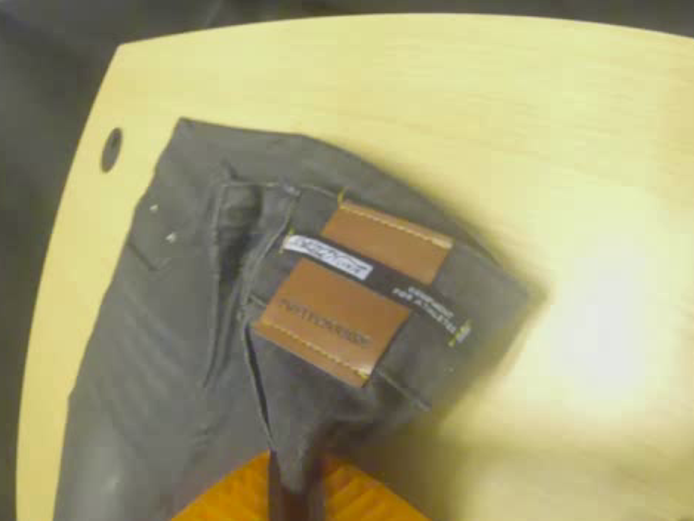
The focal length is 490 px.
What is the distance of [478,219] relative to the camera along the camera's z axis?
207mm

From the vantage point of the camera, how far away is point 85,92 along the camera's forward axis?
0.674 m

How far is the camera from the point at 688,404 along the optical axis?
135 mm

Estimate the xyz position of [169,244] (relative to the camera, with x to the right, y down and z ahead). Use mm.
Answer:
(-124, -14, 328)

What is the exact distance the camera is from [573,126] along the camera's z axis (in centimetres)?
18.6

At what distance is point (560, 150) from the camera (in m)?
0.189

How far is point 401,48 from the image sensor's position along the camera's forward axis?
0.841ft

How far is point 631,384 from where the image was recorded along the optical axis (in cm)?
15.1

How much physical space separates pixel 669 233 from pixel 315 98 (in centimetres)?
22.3

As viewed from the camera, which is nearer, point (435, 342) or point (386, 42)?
point (435, 342)

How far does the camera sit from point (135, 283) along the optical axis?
0.353m

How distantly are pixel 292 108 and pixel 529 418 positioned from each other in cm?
25.0

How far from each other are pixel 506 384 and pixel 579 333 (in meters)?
0.037

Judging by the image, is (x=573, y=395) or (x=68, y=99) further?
(x=68, y=99)

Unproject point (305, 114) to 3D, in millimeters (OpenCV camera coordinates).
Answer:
(-24, -106, 297)

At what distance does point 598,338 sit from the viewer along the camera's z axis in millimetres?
164

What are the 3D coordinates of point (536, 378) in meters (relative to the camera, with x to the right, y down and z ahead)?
(0.075, 0.050, 0.176)

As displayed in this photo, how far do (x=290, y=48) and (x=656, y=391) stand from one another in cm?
32.4

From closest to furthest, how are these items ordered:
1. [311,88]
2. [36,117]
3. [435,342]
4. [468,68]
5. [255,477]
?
[255,477] < [435,342] < [468,68] < [311,88] < [36,117]

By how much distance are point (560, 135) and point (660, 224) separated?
61 millimetres

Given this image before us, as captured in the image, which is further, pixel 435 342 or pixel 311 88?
pixel 311 88

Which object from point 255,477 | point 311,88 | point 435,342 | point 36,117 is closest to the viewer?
point 255,477

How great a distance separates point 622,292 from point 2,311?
0.946m
